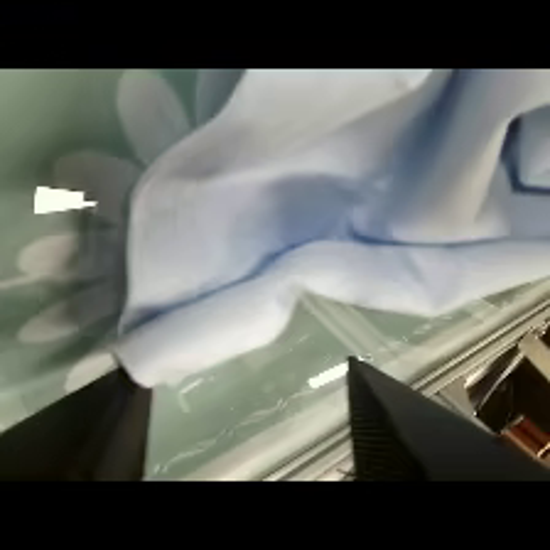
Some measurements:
How far from the camera would you say the spot at pixel (33, 94) is? Give it in inches. Just the number.
4.2
Depth reading at the spot at pixel (538, 349)? Give it in inches. Just the number.
22.6
What's the distance to the spot at pixel (151, 133) from the camera position? Give it in inches. Just the number.
5.0
Judging from the image, how far is the spot at pixel (92, 219) from the spot at pixel (538, 349)? Give it in inches. Just the number.
21.5
Tell me how far into the scene the spot at pixel (84, 227) sits, measured from the camera. Give it in inches. Just the number.
5.2
What's the depth of the spot at pixel (96, 151) in this frame? Give it in inches. Just the number.
4.8
Depth estimate for the spot at pixel (92, 219), please. Give it in inches. Just the number.
5.2
camera to the spot at pixel (77, 249) distance pls
Give it in inches. Just the number.
5.3
